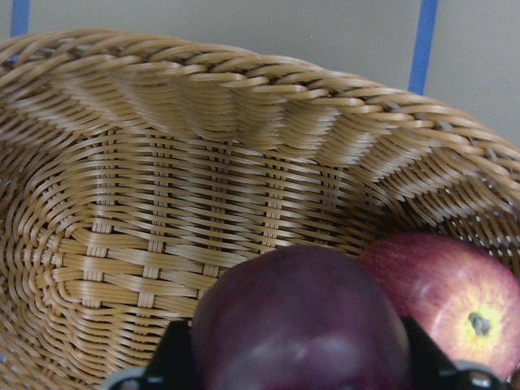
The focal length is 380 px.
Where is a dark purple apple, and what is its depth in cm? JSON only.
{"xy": [300, 321], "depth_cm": 11.3}
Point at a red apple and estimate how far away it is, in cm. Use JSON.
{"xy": [455, 292], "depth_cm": 15.6}
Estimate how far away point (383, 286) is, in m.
0.17
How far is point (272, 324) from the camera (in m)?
0.11
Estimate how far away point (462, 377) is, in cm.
10.3
